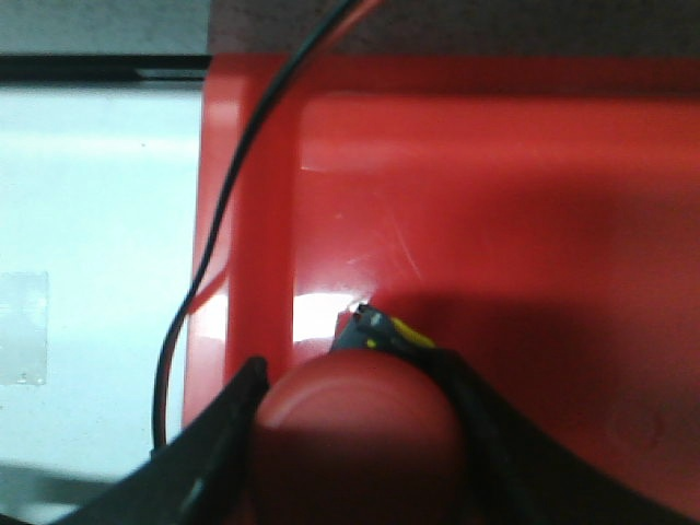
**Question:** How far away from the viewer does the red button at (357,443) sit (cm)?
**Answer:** 8.2 centimeters

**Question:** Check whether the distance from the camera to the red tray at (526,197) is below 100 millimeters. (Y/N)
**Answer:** N

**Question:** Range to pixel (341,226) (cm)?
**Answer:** 18.5 centimeters

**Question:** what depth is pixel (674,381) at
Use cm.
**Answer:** 17.2 centimeters

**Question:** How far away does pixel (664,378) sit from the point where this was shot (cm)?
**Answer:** 17.2 centimeters

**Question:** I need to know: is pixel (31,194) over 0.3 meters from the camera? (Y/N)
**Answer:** N

